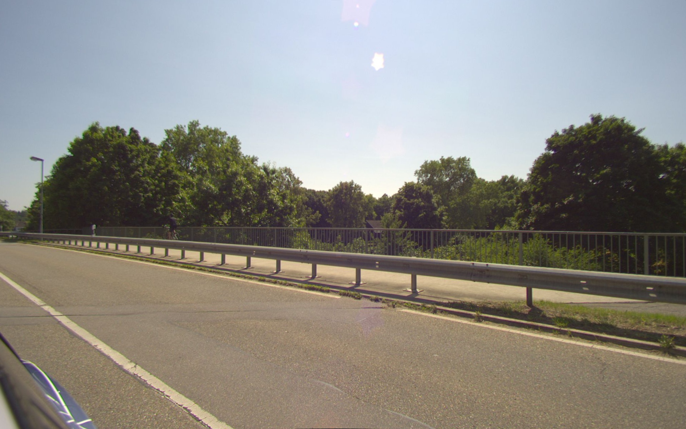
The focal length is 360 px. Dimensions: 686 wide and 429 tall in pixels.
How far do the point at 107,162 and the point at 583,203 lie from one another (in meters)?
42.7

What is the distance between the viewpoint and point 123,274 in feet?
30.9

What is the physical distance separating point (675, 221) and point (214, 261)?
35.9m

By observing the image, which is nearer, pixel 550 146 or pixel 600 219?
pixel 600 219

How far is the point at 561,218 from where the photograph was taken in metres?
29.7

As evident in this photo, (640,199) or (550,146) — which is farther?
(550,146)

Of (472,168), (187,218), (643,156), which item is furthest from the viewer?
(472,168)

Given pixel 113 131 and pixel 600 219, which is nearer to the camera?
pixel 600 219

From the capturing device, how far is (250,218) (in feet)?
95.2

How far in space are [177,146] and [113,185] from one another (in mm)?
19797

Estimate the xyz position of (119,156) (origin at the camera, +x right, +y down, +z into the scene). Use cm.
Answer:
(-2271, -577, 3702)

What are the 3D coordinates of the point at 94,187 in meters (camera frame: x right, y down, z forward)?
(-22.96, -2.38, 33.64)

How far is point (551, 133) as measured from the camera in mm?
34280

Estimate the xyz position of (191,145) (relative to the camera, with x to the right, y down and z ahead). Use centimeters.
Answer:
(-2173, -981, 5294)

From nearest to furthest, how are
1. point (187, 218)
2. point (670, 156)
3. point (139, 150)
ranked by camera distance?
point (187, 218), point (670, 156), point (139, 150)

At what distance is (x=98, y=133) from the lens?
36.4 metres

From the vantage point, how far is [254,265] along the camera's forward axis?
34.1 ft

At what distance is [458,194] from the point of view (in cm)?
7432

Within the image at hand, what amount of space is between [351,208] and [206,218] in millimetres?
49642

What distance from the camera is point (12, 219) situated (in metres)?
70.7

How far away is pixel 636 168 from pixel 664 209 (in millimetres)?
3601

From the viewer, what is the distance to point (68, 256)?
14630 mm

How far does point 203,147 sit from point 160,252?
43.1 meters
